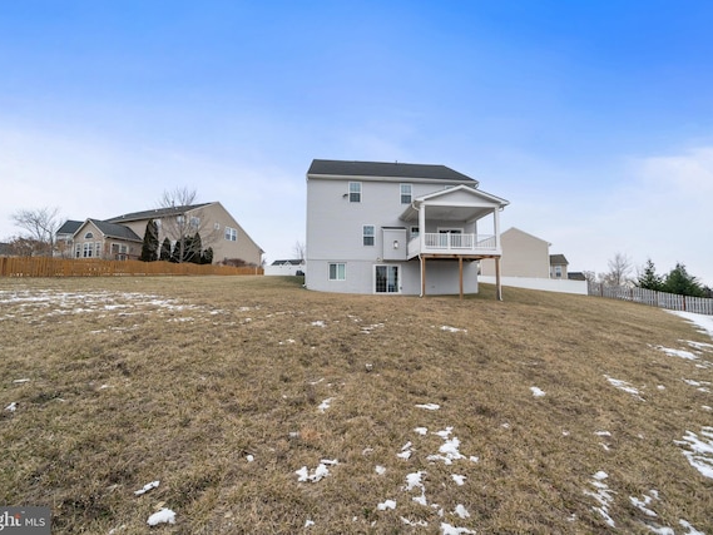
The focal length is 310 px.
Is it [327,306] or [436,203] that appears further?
[436,203]

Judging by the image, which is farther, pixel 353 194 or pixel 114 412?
pixel 353 194

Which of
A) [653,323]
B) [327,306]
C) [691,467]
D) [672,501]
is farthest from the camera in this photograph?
[653,323]

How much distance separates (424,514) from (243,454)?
194 centimetres

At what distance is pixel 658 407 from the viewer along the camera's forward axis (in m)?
5.17

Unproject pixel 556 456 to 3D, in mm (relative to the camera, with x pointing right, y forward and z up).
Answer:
(2339, 3580, -2203)

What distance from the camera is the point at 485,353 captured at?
7.09m

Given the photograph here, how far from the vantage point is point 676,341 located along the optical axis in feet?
33.3

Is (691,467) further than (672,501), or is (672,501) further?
(691,467)

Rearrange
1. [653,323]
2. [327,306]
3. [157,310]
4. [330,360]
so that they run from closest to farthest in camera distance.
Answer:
[330,360]
[157,310]
[327,306]
[653,323]

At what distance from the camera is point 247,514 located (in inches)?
103

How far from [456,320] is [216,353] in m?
7.32

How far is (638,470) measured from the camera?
137 inches

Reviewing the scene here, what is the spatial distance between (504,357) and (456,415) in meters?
3.17

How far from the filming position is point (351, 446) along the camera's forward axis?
359 cm

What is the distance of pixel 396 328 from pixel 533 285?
24644 millimetres

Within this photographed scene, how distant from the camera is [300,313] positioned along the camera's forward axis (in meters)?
9.83

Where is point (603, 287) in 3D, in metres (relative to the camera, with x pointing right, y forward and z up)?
(21.63, 26.80, -1.76)

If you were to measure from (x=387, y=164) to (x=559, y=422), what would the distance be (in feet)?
63.7

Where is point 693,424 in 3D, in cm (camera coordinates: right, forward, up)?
(522, 470, -243)

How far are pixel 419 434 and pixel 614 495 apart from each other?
6.50ft

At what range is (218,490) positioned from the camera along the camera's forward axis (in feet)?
9.40

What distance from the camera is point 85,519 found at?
2569mm
